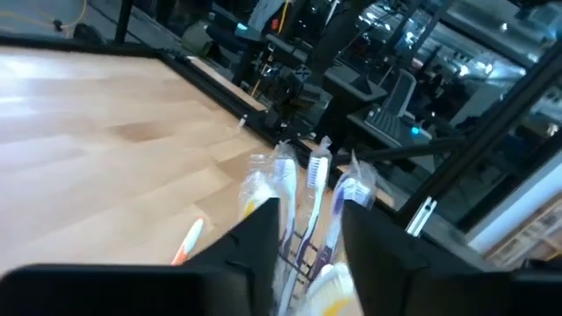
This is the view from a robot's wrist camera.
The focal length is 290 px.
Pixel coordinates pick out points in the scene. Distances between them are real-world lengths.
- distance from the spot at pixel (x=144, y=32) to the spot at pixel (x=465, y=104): 393 centimeters
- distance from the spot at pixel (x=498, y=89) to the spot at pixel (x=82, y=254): 379 centimeters
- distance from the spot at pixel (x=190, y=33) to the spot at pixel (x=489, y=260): 456 centimeters
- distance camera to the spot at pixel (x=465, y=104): 314 centimeters
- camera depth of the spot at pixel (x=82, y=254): 27 centimeters
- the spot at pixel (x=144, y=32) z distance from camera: 355 centimeters
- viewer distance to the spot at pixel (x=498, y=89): 300 centimeters
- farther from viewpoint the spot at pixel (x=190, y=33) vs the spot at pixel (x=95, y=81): the spot at pixel (x=190, y=33)
